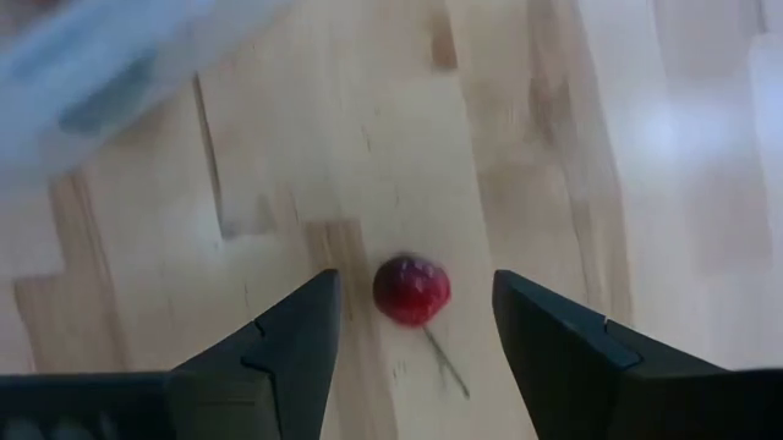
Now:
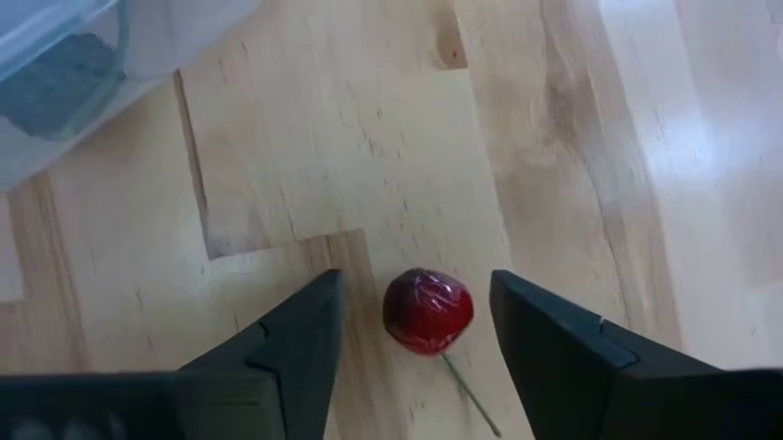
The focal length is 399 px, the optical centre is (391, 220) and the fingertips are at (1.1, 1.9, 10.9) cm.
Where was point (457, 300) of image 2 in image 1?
[438, 281]
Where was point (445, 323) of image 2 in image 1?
[427, 301]
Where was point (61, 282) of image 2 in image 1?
[95, 259]
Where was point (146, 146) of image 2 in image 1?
[167, 138]
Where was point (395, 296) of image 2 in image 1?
[384, 278]
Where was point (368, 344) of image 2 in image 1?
[360, 318]
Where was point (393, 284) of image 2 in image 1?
[383, 267]
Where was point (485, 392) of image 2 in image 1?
[458, 359]
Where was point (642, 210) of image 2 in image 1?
[609, 204]
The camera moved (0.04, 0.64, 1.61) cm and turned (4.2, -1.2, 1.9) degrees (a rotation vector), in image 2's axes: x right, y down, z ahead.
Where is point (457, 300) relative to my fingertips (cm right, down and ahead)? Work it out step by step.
Same point in image 1: (438, 281)
Lens distortion: small
Without the rotation = (438, 281) rotated by (-4.2, 1.2, -1.9) degrees = (450, 310)
Parallax in y = 310 - 300 = 10 px
Pixels from centre = 310 - 220 = 90 px
Depth = (focal length * move down - pixels from centre * move ahead) / parallax = (399 * 0.64 - 90 * 1.61) / 10 = (255.36 - 144.9) / 10 = 110.46 / 10 = 11.0 cm
Right of the camera = (x - centre x) * depth / focal length = (457 - 391) * 11.0 / 399 = 1.8 cm
Down from the camera = (y - centre y) * depth / focal length = (300 - 220) * 11.0 / 399 = 2.2 cm
Offset = (right, down, depth) - fingertips = (1.8, 2.2, 11.0) - (1.1, 1.9, 10.9) = (0.7, 0.3, 0.1) cm
If I closed now, would that point be between the fingertips? yes
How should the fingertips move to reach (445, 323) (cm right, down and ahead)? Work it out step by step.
Same point in image 1: (427, 301)
Lens distortion: small
Without the rotation = (427, 301) rotated by (-4.2, 1.2, -1.9) degrees = (439, 331)
Parallax in y = 331 - 323 = 8 px, too small to triangulate
Depth ≈ 10.5 cm
Right of the camera = (x - centre x) * depth / focal length = (445 - 391) * 10.5 / 399 = 1.4 cm
Down from the camera = (y - centre y) * depth / focal length = (323 - 220) * 10.5 / 399 = 2.7 cm
Offset = (right, down, depth) - fingertips = (1.4, 2.7, 10.5) - (1.1, 1.9, 10.9) = (0.3, 0.8, -0.4) cm
If I closed now, would that point be between the fingertips? yes
